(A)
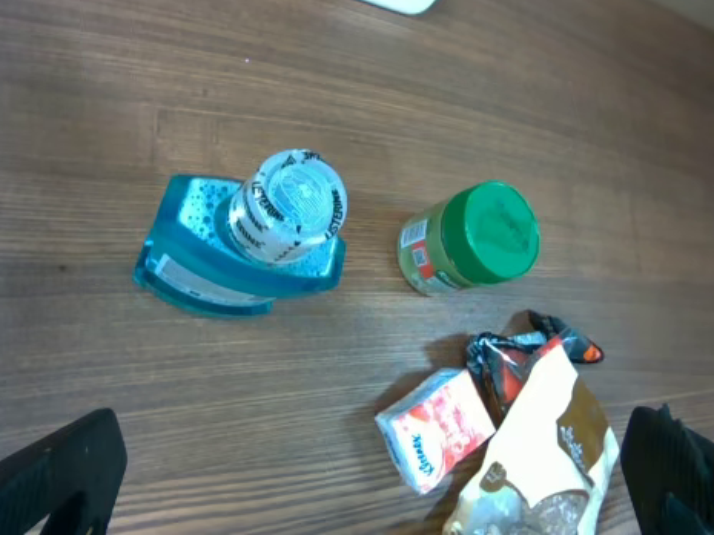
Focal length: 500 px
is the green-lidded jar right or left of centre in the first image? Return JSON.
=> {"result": "right"}
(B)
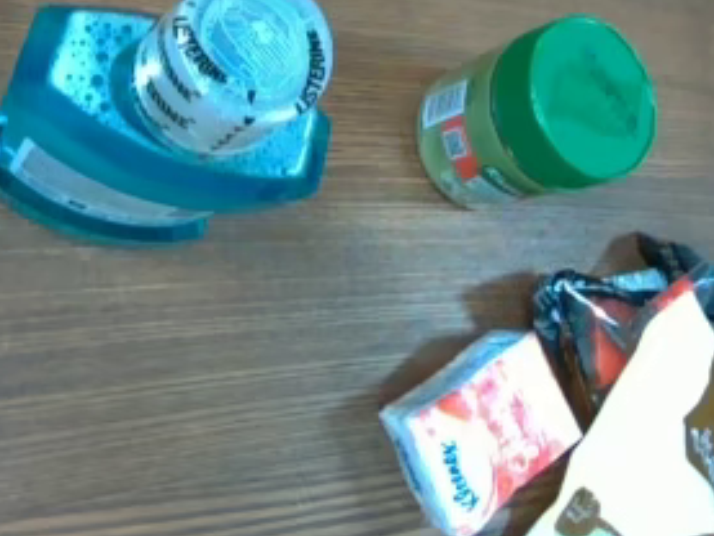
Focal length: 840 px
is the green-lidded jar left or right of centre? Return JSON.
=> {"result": "right"}
